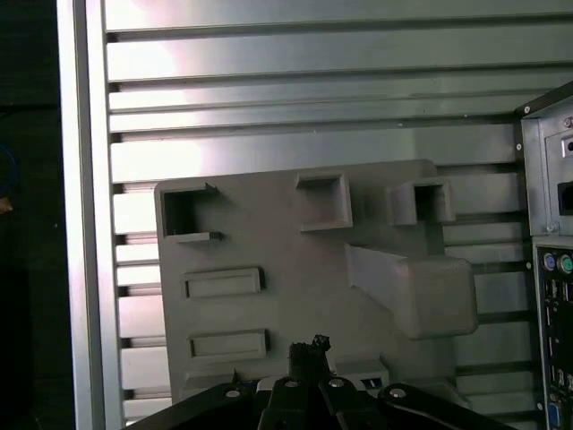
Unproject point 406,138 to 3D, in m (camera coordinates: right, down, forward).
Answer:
(0.096, -0.064, 0.279)

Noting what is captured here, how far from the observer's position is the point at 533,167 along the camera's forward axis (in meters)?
0.27

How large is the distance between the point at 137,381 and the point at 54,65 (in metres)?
1.19

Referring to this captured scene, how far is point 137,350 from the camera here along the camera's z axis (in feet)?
0.89

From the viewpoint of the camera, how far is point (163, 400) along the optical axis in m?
0.27

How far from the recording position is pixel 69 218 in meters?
0.27

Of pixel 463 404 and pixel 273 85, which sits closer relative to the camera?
pixel 463 404

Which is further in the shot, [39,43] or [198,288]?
[39,43]

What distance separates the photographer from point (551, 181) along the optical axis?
26.4 cm

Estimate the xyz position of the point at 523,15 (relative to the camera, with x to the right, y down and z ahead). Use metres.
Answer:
(0.193, -0.165, 0.284)

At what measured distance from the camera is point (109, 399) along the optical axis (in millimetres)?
270

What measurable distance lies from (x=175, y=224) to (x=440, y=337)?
0.18m

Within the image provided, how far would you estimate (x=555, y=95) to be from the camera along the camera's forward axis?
23.8 centimetres

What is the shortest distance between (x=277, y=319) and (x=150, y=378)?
0.356ft

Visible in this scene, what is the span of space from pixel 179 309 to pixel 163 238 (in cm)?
6.7

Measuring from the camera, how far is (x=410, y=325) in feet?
0.43

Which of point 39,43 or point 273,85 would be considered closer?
point 273,85

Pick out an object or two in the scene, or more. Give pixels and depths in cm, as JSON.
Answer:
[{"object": "tall post", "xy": [415, 291], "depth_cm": 13.1}]
